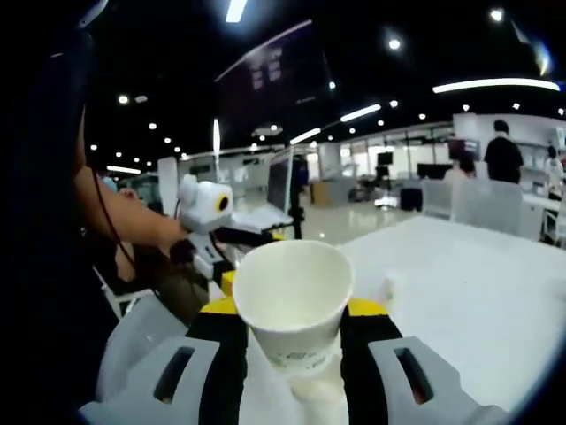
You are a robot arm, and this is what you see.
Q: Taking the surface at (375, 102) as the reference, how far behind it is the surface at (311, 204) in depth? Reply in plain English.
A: 2.16m behind.
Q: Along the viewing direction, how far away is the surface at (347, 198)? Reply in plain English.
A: It's about 5.46m away.
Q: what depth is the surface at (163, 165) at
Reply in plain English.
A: 5.40m from the camera.
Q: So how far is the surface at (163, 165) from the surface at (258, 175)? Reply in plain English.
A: Estimated: 3.63m.
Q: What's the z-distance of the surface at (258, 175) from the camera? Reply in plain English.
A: I'd estimate 6.10m.
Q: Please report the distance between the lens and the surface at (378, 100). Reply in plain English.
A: Maybe 3.58m.
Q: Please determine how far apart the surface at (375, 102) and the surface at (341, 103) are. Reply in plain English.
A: Around 0.86m, point to point.
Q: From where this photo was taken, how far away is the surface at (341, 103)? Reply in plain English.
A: Close to 3.90m.
